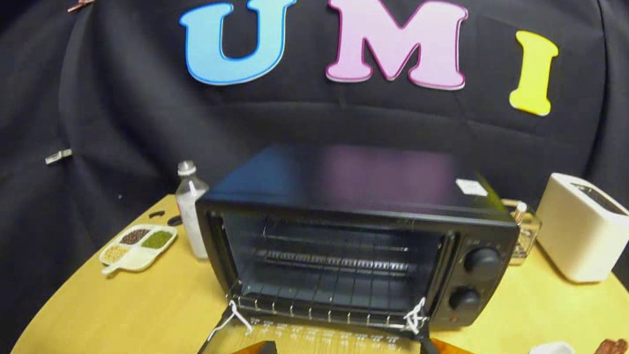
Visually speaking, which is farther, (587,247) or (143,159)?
(143,159)

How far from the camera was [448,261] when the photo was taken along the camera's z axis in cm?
24.4

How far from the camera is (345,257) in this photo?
389 mm

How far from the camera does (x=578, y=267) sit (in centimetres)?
32.1

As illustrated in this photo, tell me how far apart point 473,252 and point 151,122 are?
0.873 metres

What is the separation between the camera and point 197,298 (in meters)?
0.369

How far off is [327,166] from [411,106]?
0.456 m

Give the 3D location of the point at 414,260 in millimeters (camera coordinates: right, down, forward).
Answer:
(132, 125, 350)

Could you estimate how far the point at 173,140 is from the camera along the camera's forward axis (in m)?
0.780

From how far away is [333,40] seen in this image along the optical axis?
2.176ft

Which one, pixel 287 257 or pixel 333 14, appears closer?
pixel 287 257

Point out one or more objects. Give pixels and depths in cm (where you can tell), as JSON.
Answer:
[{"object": "wire rack", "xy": [330, 267]}, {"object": "clear bottle", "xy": [190, 205]}, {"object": "white toaster", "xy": [583, 228], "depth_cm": 33.1}, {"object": "round tabletop", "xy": [109, 324]}, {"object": "black toaster oven", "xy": [355, 244], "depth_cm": 40.3}]

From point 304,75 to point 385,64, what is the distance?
0.202m

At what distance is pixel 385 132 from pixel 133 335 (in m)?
0.734

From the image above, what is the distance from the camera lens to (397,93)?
0.693 meters

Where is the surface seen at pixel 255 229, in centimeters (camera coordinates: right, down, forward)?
(-8.3, 8.1, 38.7)

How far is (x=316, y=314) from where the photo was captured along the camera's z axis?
0.959ft

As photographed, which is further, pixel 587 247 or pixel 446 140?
pixel 446 140
